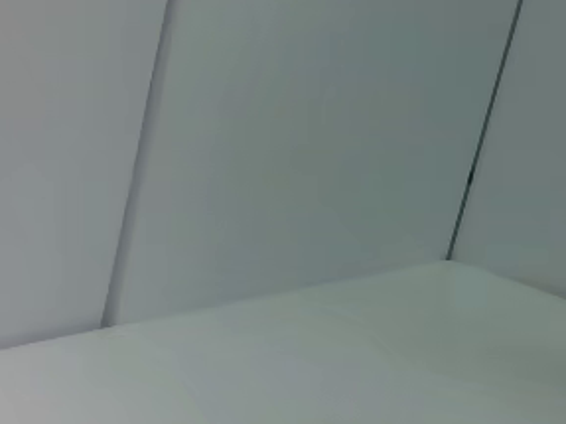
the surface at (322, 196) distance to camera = 74cm
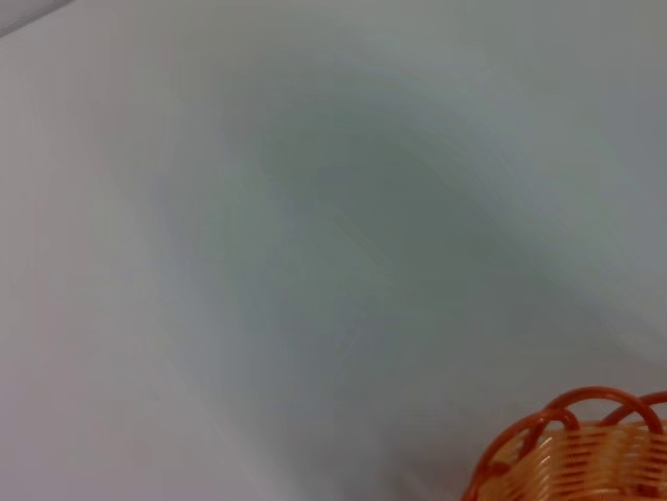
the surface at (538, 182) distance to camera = 27cm
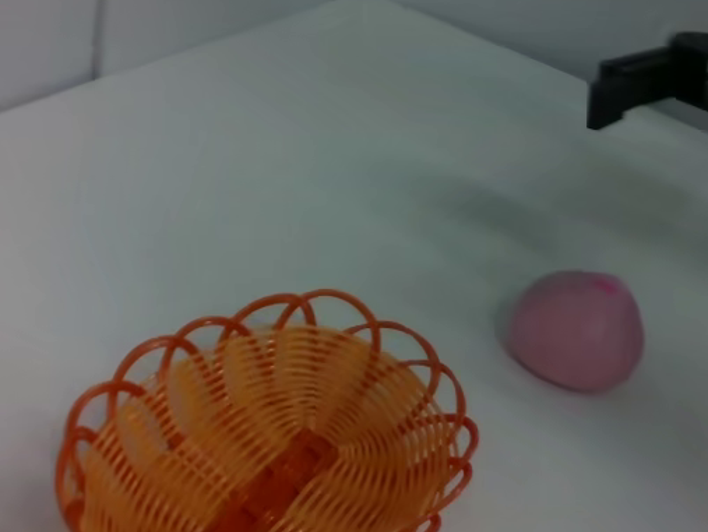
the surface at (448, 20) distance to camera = 82cm
